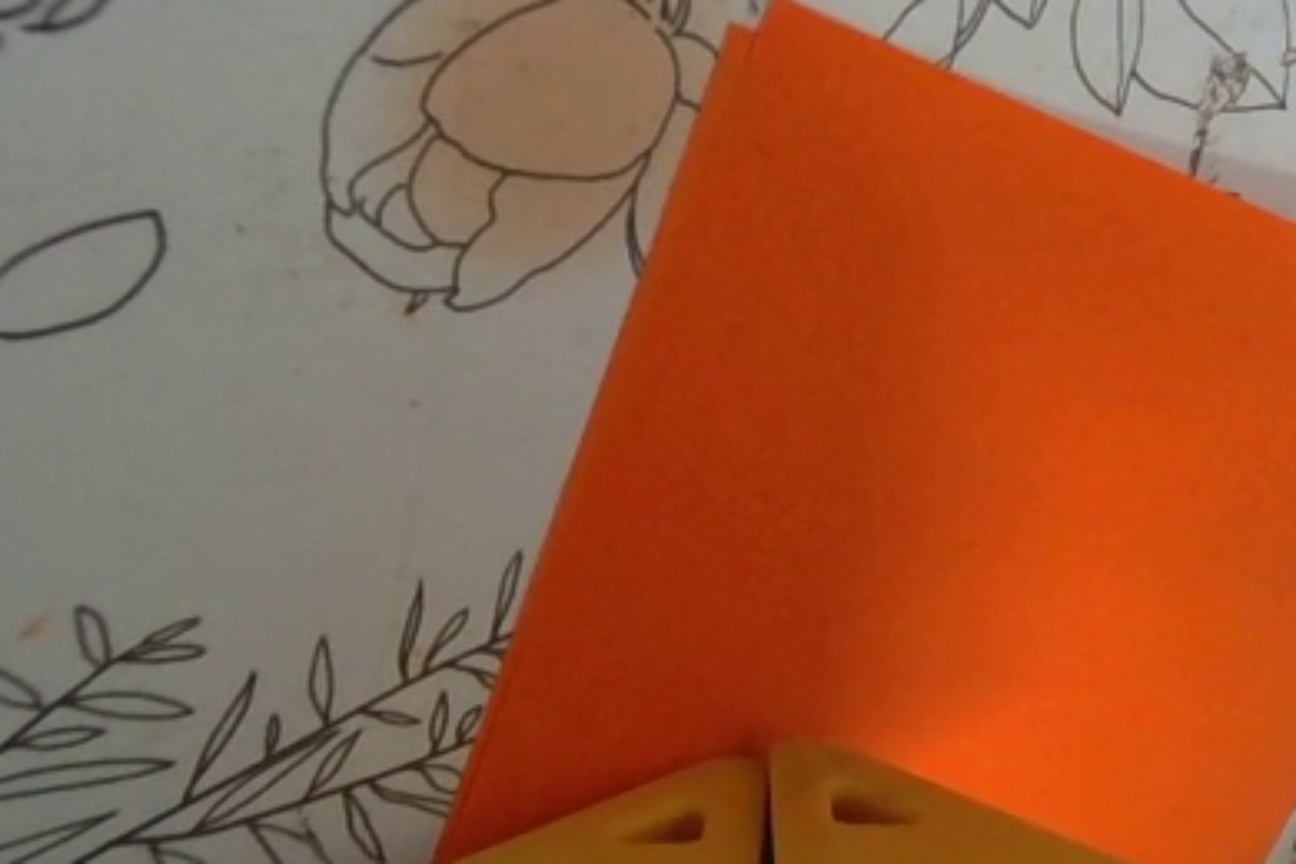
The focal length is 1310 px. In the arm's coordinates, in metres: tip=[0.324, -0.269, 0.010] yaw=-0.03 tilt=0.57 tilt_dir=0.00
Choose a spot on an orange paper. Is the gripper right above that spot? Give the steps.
Orange paper: pixel (1025, 473)
Spot straight below the gripper: (759, 804)
Offset right in the picture ≈ 0.021 m
Offset up in the picture ≈ 0.023 m
Picture right, in the arm's axes = (cos(yaw), sin(yaw)) = (cos(-0.03), sin(-0.03)) = (1.000, -0.030)
Picture up, in the arm's axes = (-sin(yaw), cos(yaw)) = (0.030, 1.000)
Move = offset right · picture right + offset up · picture up = 0.021 · (1.000, -0.030) + 0.023 · (0.030, 1.000) = (0.022, 0.022) m
Target = tip + move = (0.324, -0.269) + (0.022, 0.022) = (0.346, -0.247) m
Length of the move = √(0.022² + 0.022²) = 0.031 m
Lined up (within 0.02 m)? 0.031 ≥ 0.02, so no
